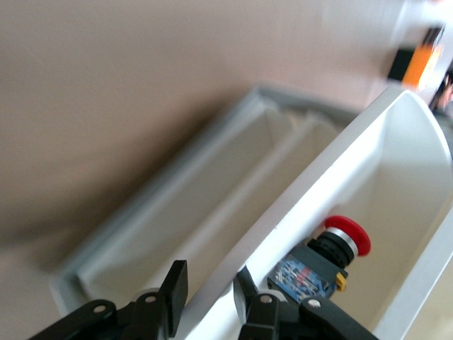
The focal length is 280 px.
sensor-to-red-capped button at (345, 236) distance - 200 mm.
the red-capped button at (345, 236) horizontal offset from tool tip - Right by 96 mm.
the red-capped button at (345, 236) vertical offset from gripper line, gripper frame - Up by 13 mm.
